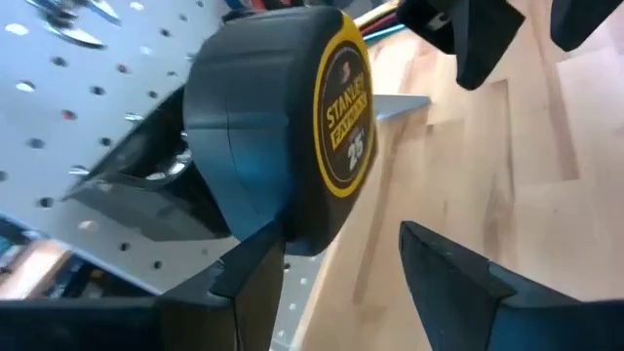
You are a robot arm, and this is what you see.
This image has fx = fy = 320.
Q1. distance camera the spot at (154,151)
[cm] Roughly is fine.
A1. The camera is 18 cm from the spot at (154,151).

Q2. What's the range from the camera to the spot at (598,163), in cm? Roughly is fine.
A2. Approximately 24 cm.

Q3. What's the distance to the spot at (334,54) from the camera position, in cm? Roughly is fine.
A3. Depth: 10 cm.

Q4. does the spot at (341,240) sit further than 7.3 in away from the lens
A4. Yes

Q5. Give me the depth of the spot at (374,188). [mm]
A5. Somewhere near 366 mm.

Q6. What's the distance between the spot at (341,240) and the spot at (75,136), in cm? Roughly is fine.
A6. Roughly 25 cm in a straight line.

